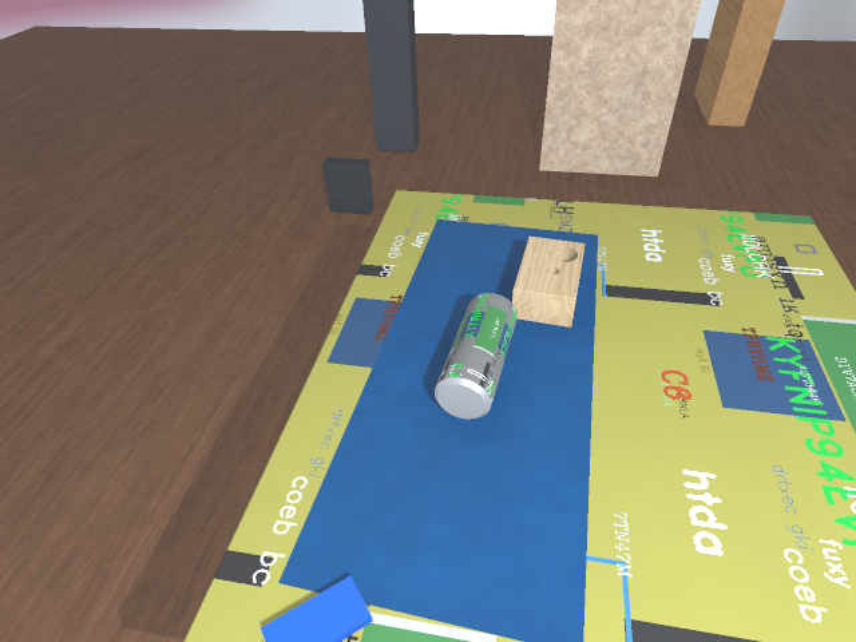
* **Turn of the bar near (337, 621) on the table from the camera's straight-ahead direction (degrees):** 60 degrees
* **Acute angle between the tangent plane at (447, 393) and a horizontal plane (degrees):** 89 degrees
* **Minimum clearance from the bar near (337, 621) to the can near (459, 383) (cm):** 16.9 centimeters
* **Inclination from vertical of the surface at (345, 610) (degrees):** 90 degrees
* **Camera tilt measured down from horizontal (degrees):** 41 degrees
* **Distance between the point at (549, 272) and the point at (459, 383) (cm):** 21.6 centimeters
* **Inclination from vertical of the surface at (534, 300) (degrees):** 1 degree
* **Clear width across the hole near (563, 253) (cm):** 3.3 centimeters
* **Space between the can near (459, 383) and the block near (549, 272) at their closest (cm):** 2.5 centimeters
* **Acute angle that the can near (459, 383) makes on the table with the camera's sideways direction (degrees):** 73 degrees
